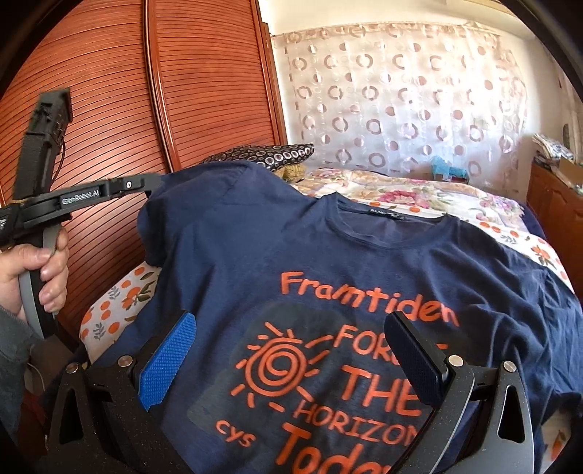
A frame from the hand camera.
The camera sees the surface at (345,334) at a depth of 18.3cm.
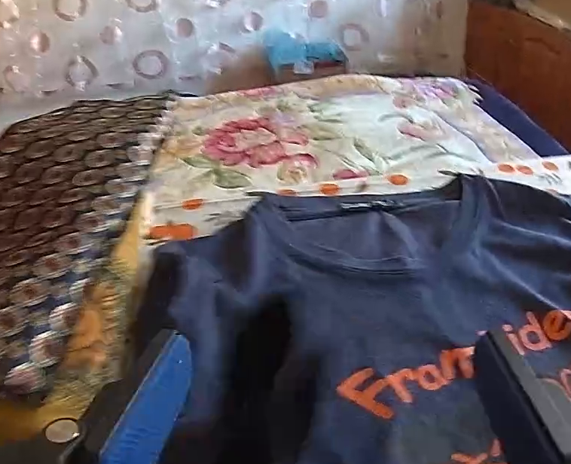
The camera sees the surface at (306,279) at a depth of 35.0cm.
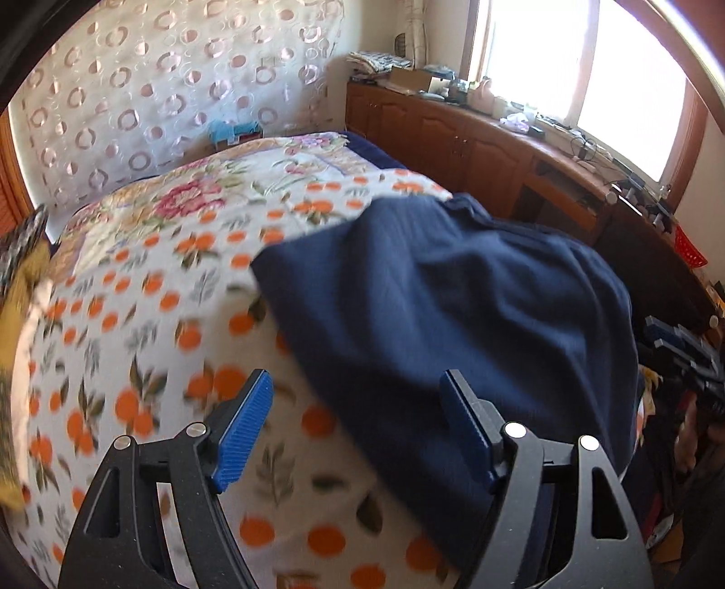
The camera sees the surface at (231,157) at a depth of 99.7cm.
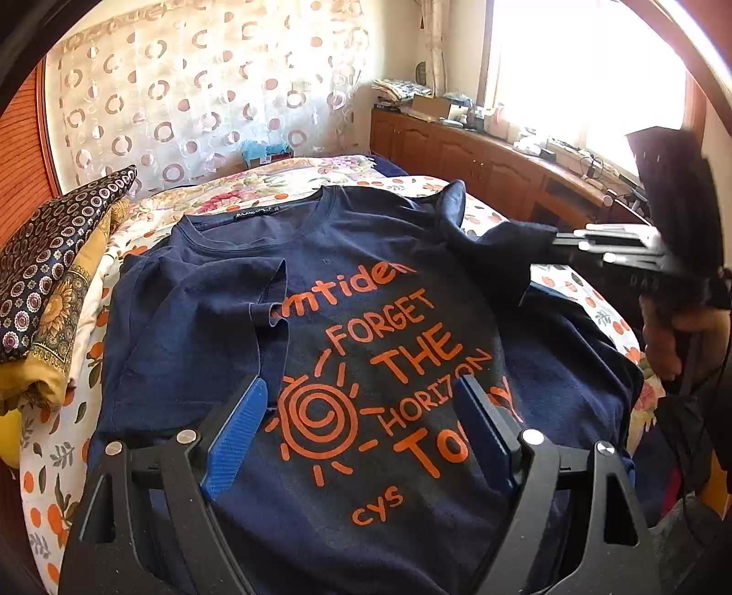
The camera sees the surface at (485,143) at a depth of 123.8cm.
